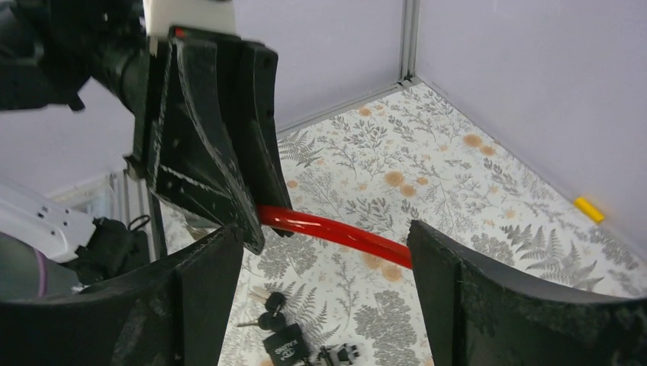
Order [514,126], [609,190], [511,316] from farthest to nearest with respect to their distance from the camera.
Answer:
[514,126], [609,190], [511,316]

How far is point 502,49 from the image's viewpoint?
0.614 metres

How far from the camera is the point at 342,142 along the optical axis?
75.7 centimetres

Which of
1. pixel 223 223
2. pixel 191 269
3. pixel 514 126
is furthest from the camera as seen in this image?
pixel 514 126

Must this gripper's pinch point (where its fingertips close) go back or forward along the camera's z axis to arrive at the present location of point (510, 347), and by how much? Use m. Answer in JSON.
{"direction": "back", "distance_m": 0.083}

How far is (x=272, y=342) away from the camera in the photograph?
0.472 metres

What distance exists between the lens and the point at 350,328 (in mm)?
500

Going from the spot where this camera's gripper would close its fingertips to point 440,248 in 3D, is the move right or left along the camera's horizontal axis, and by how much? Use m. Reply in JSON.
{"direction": "right", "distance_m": 0.038}

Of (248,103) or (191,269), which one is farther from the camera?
(248,103)

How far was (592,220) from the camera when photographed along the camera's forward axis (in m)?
0.566

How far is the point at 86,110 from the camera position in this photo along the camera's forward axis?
0.659m

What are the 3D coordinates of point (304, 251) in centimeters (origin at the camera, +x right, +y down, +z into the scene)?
(-4.0, 11.5, 59.2)

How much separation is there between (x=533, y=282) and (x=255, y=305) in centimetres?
51.7

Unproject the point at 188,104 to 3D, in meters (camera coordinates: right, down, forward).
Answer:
(-0.073, -0.043, 0.172)

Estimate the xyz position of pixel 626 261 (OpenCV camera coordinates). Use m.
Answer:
(0.473, 0.119, 0.516)

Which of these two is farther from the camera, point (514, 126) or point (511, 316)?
point (514, 126)

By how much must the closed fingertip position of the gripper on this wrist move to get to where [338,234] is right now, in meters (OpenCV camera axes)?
(0.008, 0.009, 0.042)

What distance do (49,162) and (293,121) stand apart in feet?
1.795

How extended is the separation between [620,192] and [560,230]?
0.103m

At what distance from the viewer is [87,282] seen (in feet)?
1.608

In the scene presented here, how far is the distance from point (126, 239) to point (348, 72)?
2.081 ft

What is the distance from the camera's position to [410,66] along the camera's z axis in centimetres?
89.9

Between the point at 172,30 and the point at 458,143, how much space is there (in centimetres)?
65.5

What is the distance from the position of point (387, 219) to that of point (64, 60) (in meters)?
0.509

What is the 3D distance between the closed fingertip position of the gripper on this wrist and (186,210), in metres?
0.103

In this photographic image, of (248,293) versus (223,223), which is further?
(248,293)

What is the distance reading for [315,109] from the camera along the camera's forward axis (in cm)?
89.5
